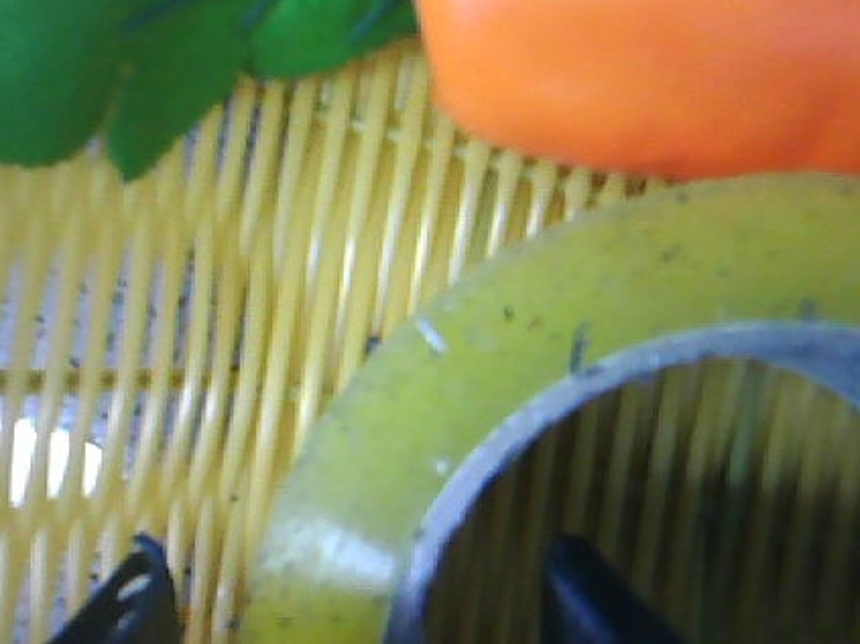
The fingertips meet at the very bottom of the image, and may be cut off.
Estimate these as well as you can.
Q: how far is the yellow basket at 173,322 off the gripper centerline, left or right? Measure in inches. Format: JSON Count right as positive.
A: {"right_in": -1}
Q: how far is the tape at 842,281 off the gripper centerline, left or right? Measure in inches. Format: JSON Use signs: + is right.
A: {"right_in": 2}
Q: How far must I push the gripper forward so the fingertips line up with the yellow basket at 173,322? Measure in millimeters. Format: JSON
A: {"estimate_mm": 41}
